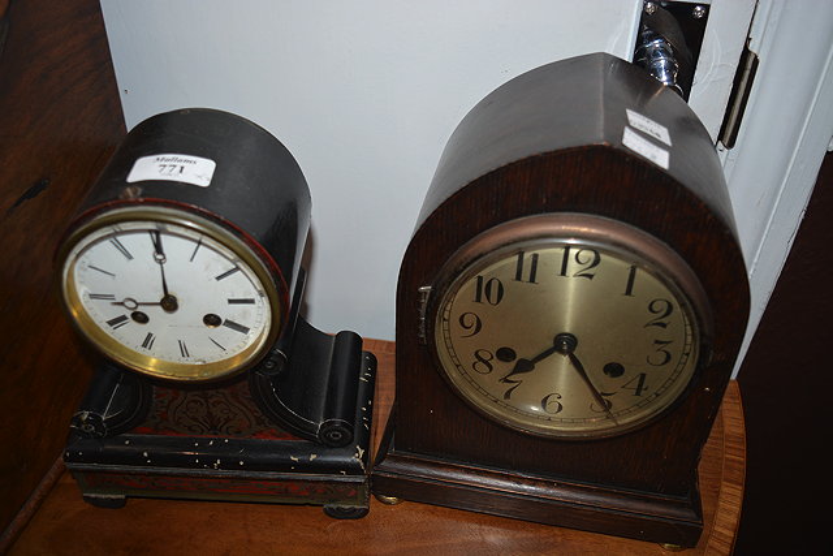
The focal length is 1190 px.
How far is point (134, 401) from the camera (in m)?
0.75
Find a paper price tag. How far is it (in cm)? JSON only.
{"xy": [173, 169], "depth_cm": 67.4}
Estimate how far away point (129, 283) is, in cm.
69.1
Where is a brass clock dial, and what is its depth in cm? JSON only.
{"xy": [569, 324], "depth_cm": 68.1}
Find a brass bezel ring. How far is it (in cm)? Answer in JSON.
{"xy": [141, 358], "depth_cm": 72.6}
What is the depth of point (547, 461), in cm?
75.8
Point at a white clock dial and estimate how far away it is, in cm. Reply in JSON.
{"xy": [167, 298], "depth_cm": 69.5}
